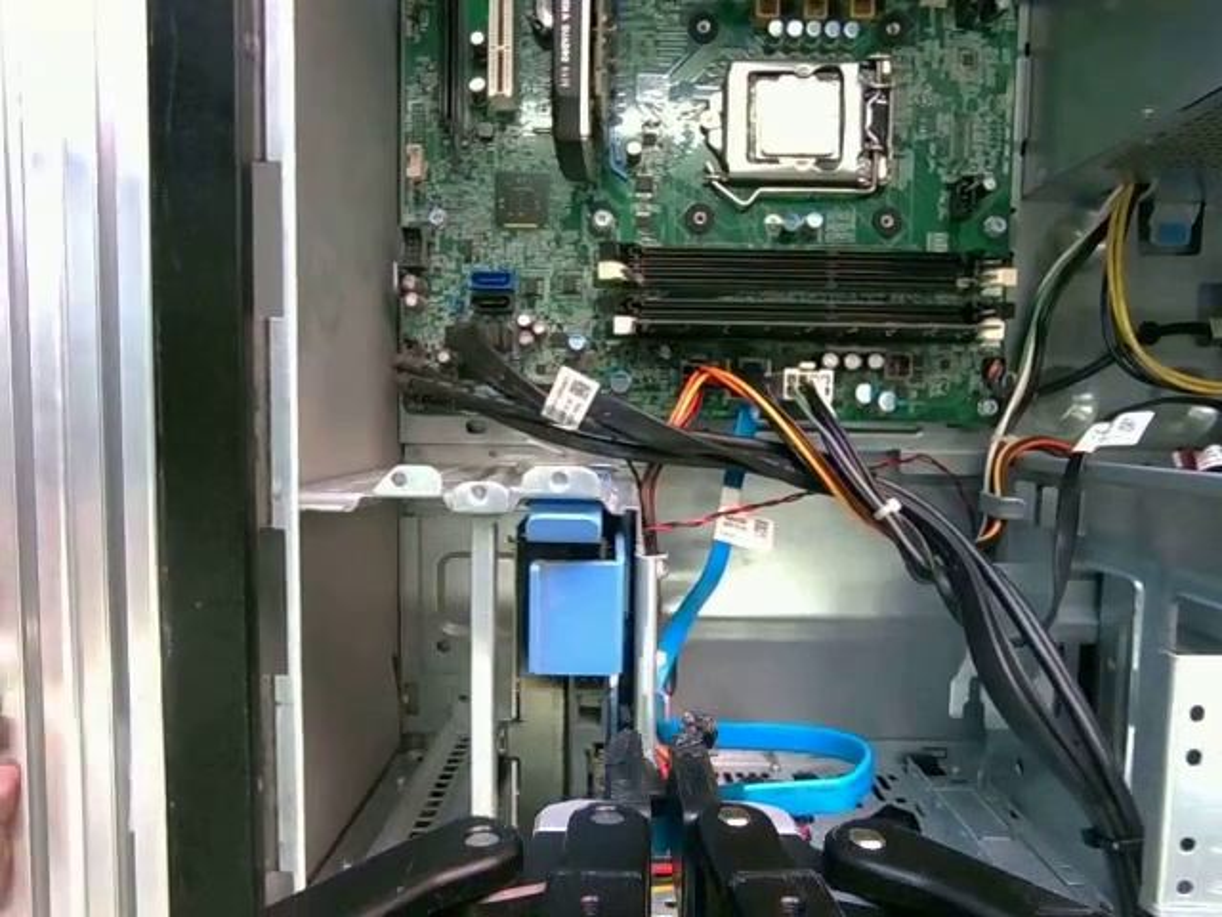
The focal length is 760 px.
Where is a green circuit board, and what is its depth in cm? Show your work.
Pixel: (489, 201)
Endpoints: (402, 193), (1009, 214)
Apparent size = sqrt((1009 - 402)^2 + (214 - 193)^2) = 607 px
Real size ≈ 24.2 cm
Distance = focal length * real size / apparent size = 760 * 24.2 / 607 = 30.3 cm
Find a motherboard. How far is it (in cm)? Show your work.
Pixel: (655, 190)
Endpoints: (401, 204), (1011, 213)
Apparent size = sqrt((1011 - 401)^2 + (213 - 204)^2) = 610 px
Real size ≈ 24.4 cm
Distance = focal length * real size / apparent size = 760 * 24.4 / 610 = 30.4 cm
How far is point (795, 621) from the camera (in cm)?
33.0
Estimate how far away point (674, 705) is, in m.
0.333
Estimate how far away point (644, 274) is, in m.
0.293
